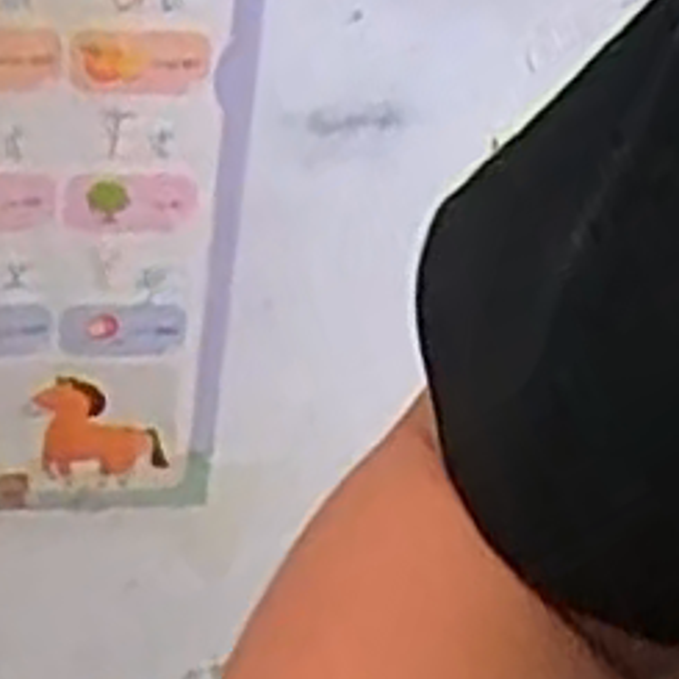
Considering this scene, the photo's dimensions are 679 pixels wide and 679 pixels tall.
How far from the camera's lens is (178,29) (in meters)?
0.717

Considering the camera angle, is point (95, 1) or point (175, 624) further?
point (175, 624)

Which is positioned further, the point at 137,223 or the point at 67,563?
the point at 67,563

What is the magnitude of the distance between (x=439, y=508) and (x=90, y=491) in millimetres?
468

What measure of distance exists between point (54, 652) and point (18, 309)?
22.4cm

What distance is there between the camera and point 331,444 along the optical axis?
2.816ft

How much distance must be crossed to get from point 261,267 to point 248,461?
114 mm

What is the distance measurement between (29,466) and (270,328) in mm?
143

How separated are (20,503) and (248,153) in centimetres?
22.4

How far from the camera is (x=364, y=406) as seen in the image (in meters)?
0.854

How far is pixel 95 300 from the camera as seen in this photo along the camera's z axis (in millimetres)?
789

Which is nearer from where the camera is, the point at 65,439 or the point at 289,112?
the point at 289,112

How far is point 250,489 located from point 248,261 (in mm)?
136

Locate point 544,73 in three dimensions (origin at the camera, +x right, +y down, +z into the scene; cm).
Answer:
(9.6, -12.5, 77.7)

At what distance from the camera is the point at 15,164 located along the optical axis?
739 millimetres

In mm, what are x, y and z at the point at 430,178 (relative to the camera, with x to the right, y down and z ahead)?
(44, -78, 798)

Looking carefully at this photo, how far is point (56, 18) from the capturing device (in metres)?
0.702

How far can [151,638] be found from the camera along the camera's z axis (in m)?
0.907

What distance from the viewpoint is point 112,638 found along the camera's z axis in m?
0.903

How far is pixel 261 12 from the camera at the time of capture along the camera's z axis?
2.360ft

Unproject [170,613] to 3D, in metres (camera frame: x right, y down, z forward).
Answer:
(-0.093, 0.150, 0.895)
